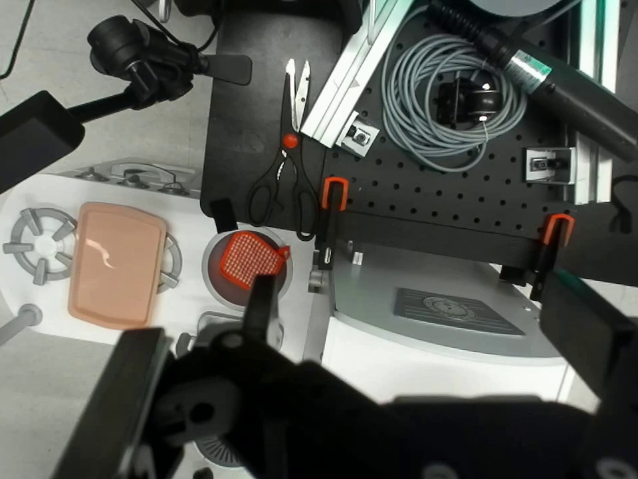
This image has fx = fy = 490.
[INFO] distance between pixel <451, 187> and the bench at <637, 248>: 9.7 inches
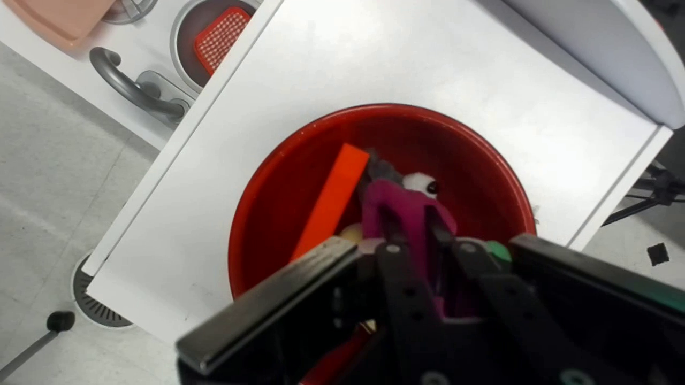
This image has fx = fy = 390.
[INFO] distance between the red bowl at <473, 153> and pixel <562, 280>: 4.2 inches
